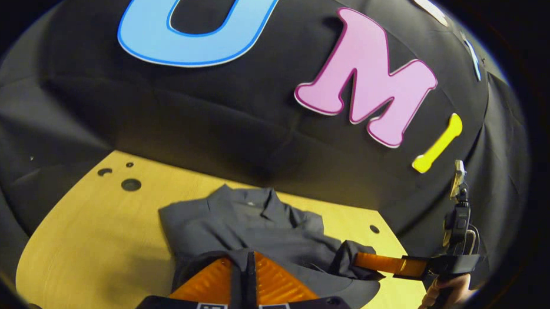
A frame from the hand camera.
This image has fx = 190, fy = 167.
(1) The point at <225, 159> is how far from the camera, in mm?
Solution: The camera is 462 millimeters from the point at <225, 159>.
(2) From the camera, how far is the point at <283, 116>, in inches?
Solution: 16 inches.
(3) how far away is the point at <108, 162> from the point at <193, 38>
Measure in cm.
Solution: Estimated: 44 centimeters.
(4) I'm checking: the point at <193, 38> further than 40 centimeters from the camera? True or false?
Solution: false
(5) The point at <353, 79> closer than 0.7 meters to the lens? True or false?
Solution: true
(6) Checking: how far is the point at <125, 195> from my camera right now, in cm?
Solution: Roughly 33 centimeters.
